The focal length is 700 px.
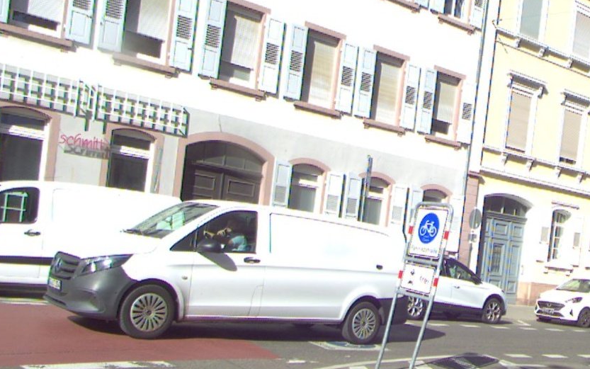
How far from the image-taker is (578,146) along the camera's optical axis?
2554 centimetres

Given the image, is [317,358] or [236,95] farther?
[236,95]

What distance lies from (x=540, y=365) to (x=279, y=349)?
14.6 feet

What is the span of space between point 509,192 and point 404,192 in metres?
4.68

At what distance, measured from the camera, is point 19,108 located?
17.0 meters

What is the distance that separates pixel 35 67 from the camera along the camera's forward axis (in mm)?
17103

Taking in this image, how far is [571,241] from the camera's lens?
2534 centimetres

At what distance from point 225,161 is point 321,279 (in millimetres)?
12741

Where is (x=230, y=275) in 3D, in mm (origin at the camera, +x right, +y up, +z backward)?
(-843, -1188, -9626)

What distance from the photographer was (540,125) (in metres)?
24.5

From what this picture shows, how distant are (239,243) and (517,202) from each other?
55.7 ft

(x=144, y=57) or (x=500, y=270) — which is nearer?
(x=144, y=57)

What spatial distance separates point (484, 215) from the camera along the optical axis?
77.6 ft

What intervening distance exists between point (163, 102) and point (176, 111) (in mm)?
398

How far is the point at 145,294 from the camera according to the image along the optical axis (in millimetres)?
8994

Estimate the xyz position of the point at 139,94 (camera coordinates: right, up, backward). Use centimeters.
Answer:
(-366, 204, -1812)

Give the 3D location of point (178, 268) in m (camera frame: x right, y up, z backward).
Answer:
(-1.44, -1.05, -9.25)

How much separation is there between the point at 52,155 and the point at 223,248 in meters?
9.17

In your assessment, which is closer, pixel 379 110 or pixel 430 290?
pixel 430 290

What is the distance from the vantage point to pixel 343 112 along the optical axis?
2068 centimetres

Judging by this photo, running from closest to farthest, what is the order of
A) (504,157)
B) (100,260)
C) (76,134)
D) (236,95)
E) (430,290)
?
(430,290), (100,260), (76,134), (236,95), (504,157)

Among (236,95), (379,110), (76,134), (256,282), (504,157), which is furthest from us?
(504,157)

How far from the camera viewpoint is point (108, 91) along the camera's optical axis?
1779 centimetres
